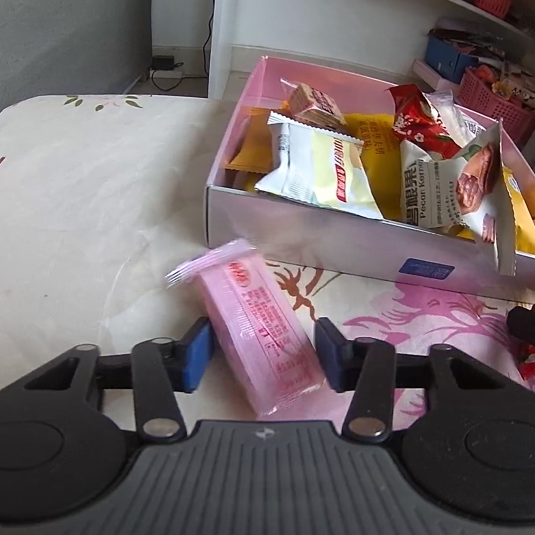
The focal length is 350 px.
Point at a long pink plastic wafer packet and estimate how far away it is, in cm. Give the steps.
Pixel: (267, 347)
Edge pixels: (221, 346), (287, 301)
Apparent size = sqrt((287 - 221)**2 + (346 - 301)**2) = 80 px
Actual size ~ 3.4 cm
Distance = focal length * actual size / apparent size = 350 * 3.4 / 80 = 14.9 cm
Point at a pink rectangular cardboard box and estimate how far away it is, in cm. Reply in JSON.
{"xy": [295, 233], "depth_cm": 17.7}
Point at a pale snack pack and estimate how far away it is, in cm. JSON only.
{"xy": [465, 191], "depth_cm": 14.8}
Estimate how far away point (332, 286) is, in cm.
19.3
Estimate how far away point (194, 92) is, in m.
0.95
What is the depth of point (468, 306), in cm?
19.1
